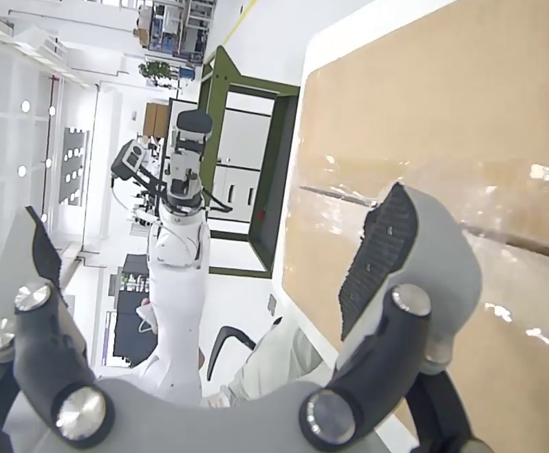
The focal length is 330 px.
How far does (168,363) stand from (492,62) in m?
0.646

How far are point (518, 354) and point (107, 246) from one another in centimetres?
687.5

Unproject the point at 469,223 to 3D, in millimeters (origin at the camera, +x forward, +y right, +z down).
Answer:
(166, 90, -2)

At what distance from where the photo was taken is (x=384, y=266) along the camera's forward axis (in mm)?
82

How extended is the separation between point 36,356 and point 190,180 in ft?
1.490

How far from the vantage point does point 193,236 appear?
1.885 ft

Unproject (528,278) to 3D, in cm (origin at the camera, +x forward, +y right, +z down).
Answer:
(14.0, 9.8, 2.0)

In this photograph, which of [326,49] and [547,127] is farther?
[326,49]

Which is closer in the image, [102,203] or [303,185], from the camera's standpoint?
[303,185]

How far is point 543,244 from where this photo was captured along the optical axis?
13.5 centimetres

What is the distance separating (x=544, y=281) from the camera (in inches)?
5.28

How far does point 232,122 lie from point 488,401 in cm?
199.1

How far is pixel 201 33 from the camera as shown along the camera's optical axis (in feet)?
15.717

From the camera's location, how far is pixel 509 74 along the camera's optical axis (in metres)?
0.146

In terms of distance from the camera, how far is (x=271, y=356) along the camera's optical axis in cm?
92.4

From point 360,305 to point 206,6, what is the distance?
218.34 inches

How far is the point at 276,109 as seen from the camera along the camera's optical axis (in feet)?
4.235

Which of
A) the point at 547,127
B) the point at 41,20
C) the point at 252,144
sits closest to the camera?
the point at 547,127

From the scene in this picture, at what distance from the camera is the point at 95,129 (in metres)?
5.851

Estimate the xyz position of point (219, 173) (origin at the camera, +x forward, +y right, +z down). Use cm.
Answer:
(204.3, -36.7, -33.5)

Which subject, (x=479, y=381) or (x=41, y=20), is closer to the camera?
(x=479, y=381)

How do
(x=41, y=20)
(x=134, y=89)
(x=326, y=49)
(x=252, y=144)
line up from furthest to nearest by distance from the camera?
1. (x=134, y=89)
2. (x=41, y=20)
3. (x=252, y=144)
4. (x=326, y=49)

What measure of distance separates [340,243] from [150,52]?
19.532 feet
